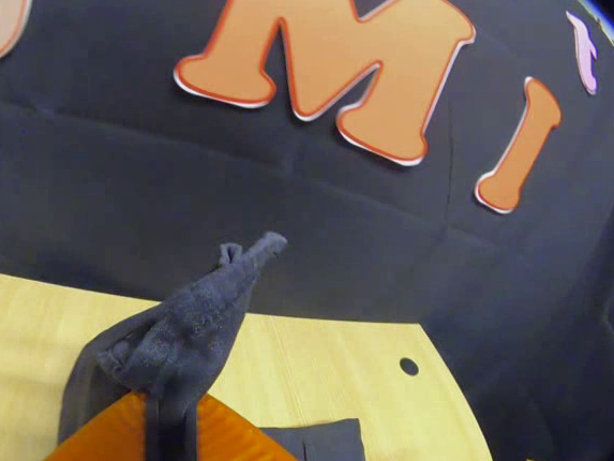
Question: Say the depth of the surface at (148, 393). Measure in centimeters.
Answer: 11.8 centimeters

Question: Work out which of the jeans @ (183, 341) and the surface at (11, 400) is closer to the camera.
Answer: The jeans @ (183, 341)

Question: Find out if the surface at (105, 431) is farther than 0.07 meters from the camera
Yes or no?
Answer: Yes

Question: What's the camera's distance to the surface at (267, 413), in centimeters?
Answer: 45.0 centimeters

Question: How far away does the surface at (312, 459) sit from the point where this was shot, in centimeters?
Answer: 37.4 centimeters

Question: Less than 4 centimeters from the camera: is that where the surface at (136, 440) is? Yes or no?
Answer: No

